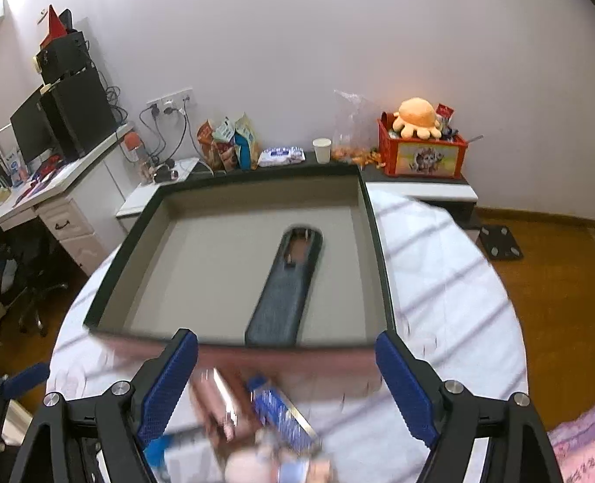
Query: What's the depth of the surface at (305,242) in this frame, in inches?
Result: About 11.5 in
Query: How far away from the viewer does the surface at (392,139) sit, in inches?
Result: About 34.2 in
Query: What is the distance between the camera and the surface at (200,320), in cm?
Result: About 24.9 cm
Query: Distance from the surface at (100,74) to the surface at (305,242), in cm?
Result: About 137.2 cm
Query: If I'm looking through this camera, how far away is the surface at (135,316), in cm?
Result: About 25.8 cm
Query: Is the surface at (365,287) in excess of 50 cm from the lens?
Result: No
